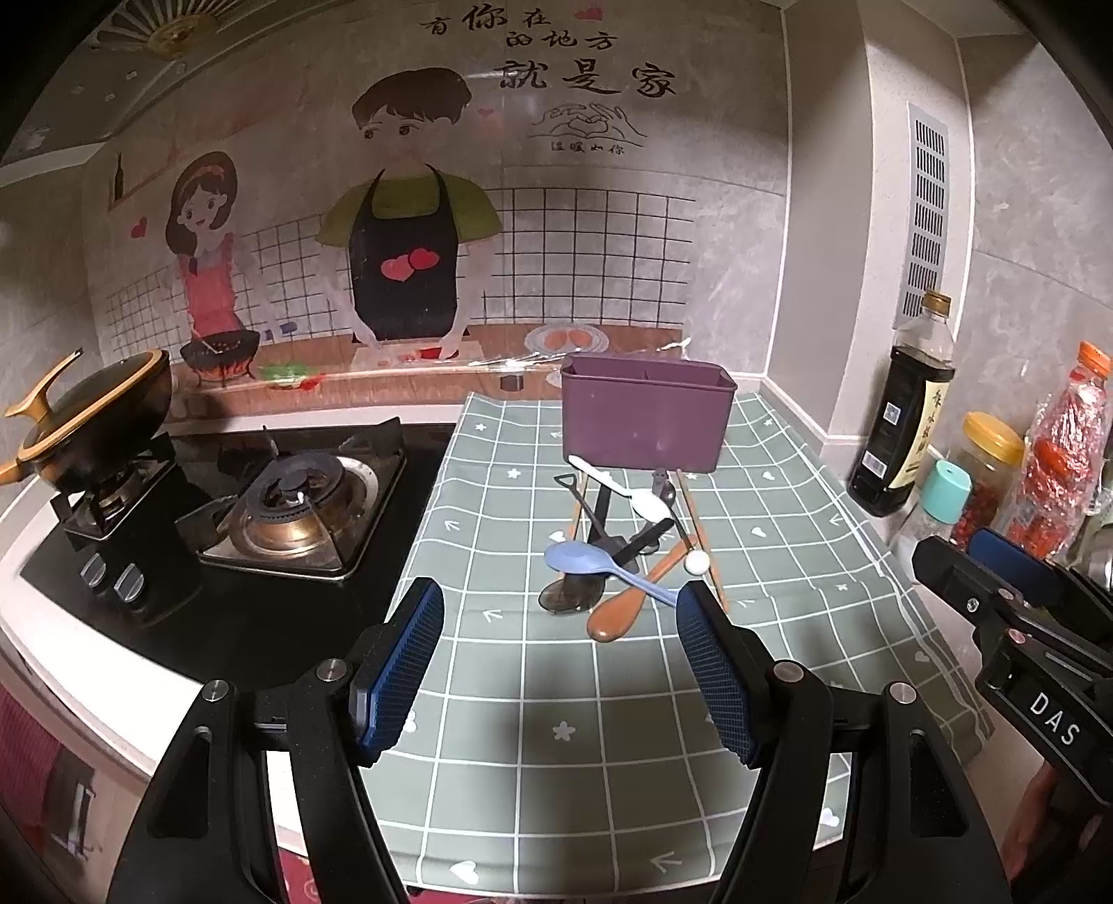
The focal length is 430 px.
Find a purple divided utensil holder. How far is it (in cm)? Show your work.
Pixel: (639, 412)
Edge pixels: (563, 407), (727, 418)
Apparent size = √((727 - 563)² + (418 - 407)²) = 164 px
Actual size ≈ 17.9 cm
Distance = focal length · actual size / apparent size = 430 · 17.9 / 164 = 46.9 cm
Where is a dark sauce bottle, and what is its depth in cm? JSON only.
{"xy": [883, 478], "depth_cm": 37.7}
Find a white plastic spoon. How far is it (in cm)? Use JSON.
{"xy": [647, 506], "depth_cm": 40.7}
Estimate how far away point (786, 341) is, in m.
0.54
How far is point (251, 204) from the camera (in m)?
0.43
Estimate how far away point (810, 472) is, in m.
0.44
